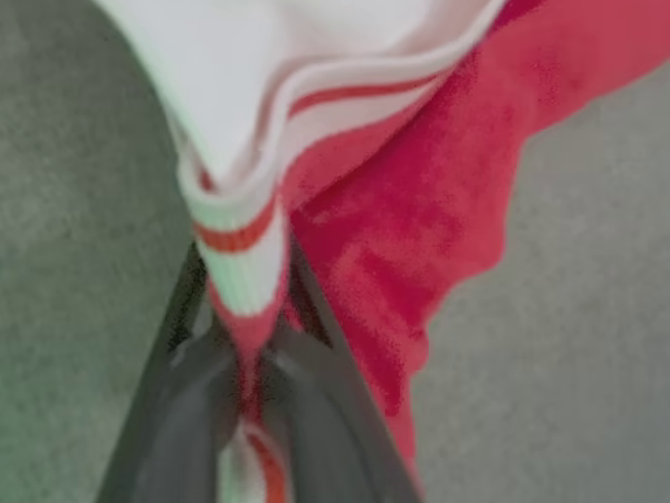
Measured from the camera, point (x=625, y=329) sits behind point (x=78, y=346) by 8.9 cm.
The distance between the camera and point (x=110, y=380) comes out to 11.9 cm.
From the camera's viewpoint, the farther of point (x=666, y=466) and point (x=30, y=172) is point (x=666, y=466).
